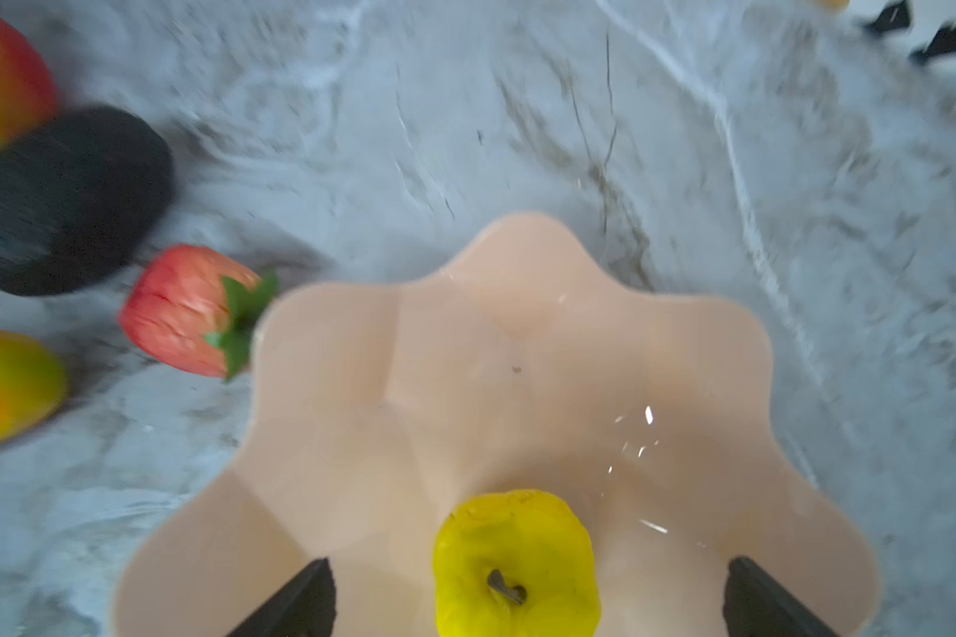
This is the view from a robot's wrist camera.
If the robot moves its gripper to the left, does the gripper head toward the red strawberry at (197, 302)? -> Yep
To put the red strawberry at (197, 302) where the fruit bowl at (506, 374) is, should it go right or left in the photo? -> Right
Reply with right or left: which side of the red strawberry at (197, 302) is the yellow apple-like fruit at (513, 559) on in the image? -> Right
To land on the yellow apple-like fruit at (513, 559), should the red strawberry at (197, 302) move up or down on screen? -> Down
